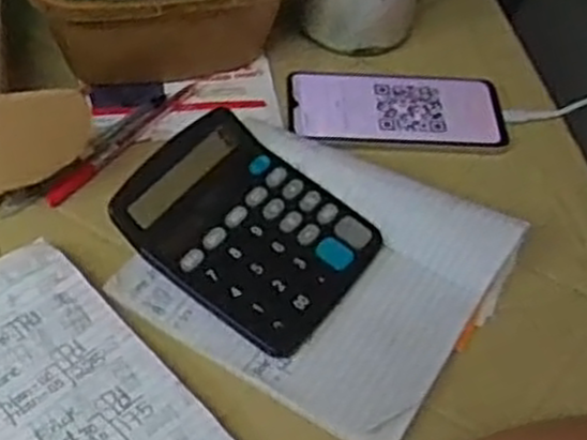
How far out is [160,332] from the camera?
0.506 meters

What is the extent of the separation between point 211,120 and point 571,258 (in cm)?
25.5

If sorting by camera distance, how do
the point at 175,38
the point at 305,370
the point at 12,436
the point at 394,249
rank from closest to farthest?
1. the point at 12,436
2. the point at 305,370
3. the point at 394,249
4. the point at 175,38

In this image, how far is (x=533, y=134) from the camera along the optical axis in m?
0.640

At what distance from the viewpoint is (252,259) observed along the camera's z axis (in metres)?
0.520

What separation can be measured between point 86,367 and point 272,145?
0.653ft

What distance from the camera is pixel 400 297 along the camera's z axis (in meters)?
0.536

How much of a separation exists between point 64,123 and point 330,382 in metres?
0.222

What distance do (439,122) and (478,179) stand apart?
50mm

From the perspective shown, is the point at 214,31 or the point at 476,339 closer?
the point at 476,339

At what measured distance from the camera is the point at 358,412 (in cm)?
47.6

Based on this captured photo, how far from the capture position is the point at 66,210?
1.823 ft

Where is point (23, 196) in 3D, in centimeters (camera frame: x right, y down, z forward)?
(-18.0, -1.6, 55.9)

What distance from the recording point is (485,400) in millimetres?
501

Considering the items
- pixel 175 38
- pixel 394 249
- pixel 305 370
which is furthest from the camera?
pixel 175 38

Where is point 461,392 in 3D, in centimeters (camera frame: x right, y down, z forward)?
(9.8, 10.1, 50.1)

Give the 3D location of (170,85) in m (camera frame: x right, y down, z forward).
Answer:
(-0.095, -0.105, 0.658)

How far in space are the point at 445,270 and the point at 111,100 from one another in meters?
0.281

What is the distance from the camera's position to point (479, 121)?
0.634 metres

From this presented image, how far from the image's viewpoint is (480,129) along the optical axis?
0.631 metres

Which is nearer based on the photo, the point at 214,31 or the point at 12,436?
the point at 12,436

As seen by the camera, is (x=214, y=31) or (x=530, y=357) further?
(x=214, y=31)

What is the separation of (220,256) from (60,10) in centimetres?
19.9
